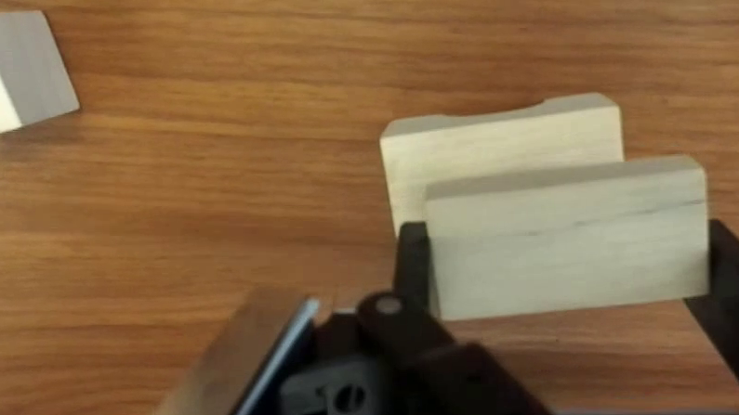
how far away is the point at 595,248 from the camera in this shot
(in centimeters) 14.7 cm
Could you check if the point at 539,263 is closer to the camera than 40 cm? yes
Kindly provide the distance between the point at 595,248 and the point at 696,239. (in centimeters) 2.2 cm
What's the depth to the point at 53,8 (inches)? 8.6 in
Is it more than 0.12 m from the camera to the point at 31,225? yes
